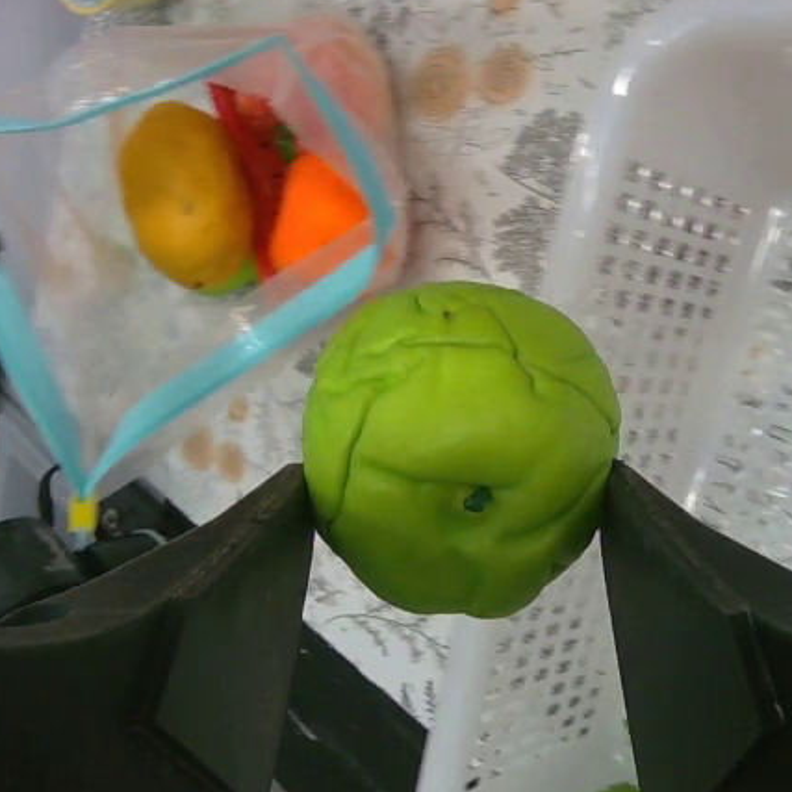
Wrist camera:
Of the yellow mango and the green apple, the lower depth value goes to the green apple.
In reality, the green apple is 2.2 inches wide.
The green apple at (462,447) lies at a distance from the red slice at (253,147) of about 12.2 inches.
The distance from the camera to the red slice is 14.8 inches.
